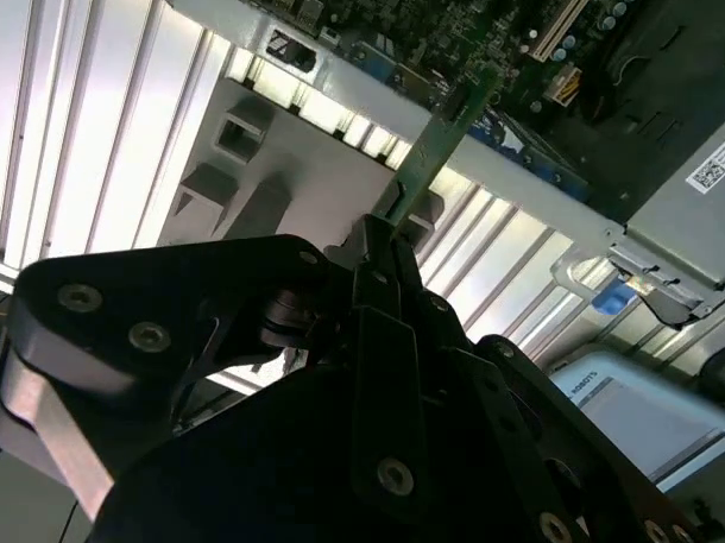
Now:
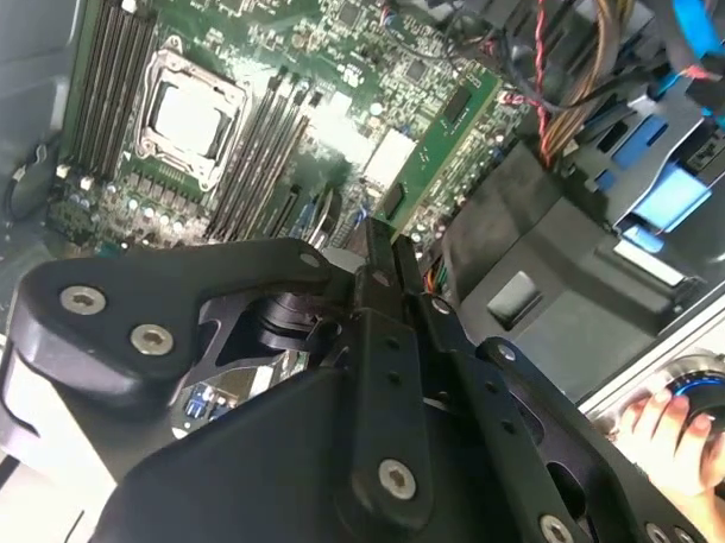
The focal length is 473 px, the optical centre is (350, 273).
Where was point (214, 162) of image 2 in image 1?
out of view
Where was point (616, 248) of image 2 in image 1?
out of view
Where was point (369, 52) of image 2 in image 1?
out of view
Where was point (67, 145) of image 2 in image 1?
out of view
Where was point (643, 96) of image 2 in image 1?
out of view
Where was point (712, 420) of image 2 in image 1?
out of view
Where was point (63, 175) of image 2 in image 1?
out of view
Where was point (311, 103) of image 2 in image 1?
out of view
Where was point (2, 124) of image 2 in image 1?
out of view
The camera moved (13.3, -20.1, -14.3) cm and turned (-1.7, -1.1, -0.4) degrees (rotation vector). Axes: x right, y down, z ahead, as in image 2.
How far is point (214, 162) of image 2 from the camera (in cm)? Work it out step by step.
Match in image 1: out of view, so can't triangulate
Depth ≈ 37.5 cm
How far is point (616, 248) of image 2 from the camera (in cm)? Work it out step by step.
Match in image 1: out of view, so can't triangulate
Depth ≈ 24.2 cm
